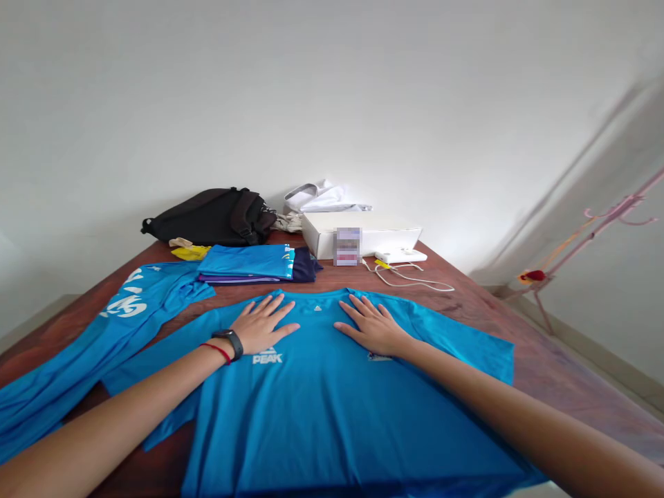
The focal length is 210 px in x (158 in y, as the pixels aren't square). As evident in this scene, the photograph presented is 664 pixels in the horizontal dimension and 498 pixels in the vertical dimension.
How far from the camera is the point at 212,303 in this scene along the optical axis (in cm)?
46.1

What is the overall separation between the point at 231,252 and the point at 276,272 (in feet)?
0.532

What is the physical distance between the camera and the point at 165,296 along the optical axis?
17.86 inches

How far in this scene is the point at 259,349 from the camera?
0.362 m

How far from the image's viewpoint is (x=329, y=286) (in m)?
0.561

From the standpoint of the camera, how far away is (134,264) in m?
0.567

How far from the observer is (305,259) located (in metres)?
0.644

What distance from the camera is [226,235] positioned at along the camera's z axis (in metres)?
0.650

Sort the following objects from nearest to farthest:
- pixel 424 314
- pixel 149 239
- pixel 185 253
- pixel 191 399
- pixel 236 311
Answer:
pixel 191 399, pixel 236 311, pixel 424 314, pixel 185 253, pixel 149 239

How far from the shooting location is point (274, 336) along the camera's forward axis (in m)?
0.386

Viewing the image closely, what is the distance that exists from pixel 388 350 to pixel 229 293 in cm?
37.8

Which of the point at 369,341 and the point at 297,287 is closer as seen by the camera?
the point at 369,341

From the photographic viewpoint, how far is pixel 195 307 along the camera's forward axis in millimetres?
446

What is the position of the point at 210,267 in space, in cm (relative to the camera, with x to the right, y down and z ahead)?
(-30.1, 6.2, 49.4)

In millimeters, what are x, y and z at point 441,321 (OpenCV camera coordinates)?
(230, 203, 497)

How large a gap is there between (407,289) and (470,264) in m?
1.144

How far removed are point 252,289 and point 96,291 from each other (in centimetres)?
38.1

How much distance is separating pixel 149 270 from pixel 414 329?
0.678m

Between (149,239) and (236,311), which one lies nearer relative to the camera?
(236,311)

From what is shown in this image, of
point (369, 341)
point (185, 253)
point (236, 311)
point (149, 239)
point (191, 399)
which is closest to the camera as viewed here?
point (191, 399)

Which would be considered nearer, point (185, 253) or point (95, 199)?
point (185, 253)

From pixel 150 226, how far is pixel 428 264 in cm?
93.7

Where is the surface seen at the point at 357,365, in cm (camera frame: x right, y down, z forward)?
(4.1, 25.8, 37.3)
